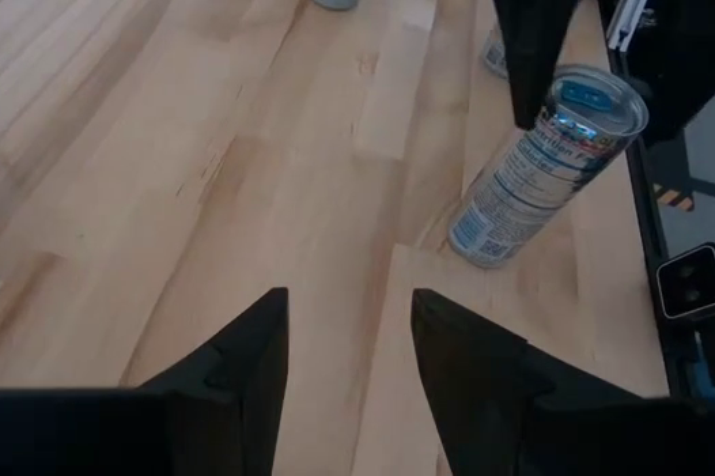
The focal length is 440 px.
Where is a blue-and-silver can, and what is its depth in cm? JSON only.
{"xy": [593, 117], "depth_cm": 20.9}
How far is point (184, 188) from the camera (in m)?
0.321
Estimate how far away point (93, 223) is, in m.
0.298
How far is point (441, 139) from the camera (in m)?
0.379
